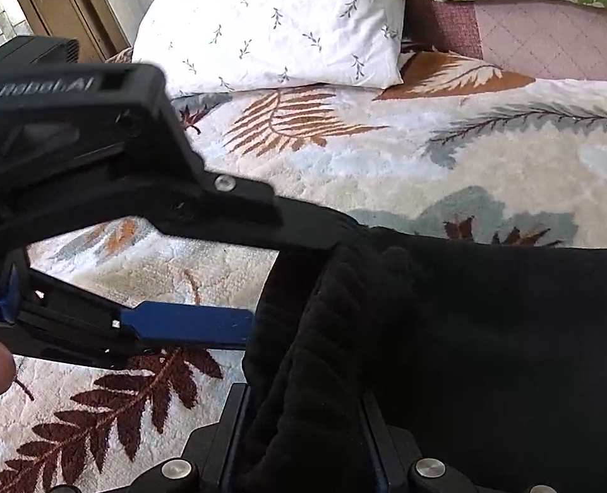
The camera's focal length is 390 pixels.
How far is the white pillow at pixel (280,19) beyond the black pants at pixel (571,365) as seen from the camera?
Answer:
25.4 cm
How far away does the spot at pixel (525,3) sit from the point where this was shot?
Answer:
30.6 cm
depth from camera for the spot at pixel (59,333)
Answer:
13.2 cm
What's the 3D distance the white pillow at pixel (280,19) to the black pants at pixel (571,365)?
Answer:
39.8 cm
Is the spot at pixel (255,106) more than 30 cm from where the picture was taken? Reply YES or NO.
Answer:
YES
